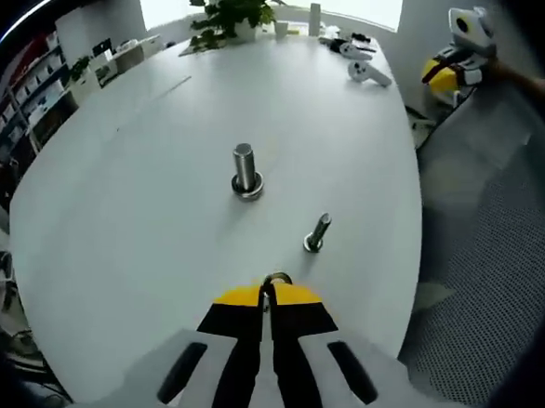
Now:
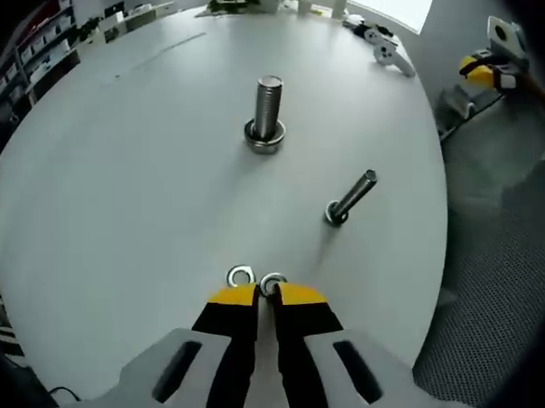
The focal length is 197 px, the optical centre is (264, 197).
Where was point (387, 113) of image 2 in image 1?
[362, 135]
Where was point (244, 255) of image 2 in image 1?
[242, 282]
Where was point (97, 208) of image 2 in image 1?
[124, 255]
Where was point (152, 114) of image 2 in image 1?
[156, 171]
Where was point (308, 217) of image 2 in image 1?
[289, 248]
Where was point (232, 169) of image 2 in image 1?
[227, 217]
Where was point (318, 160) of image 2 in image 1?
[296, 198]
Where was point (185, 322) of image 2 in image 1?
hidden
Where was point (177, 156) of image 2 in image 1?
[183, 209]
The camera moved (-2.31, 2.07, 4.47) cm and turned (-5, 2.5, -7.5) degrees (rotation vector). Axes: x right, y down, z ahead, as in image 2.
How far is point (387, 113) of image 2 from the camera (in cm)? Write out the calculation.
Match in image 1: (362, 135)
Lens distortion: too large to triangulate
Depth by eye: about 23.3 cm
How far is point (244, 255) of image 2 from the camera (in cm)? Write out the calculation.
Match in image 1: (242, 282)
Lens distortion: too large to triangulate
Depth by eye: about 13.4 cm
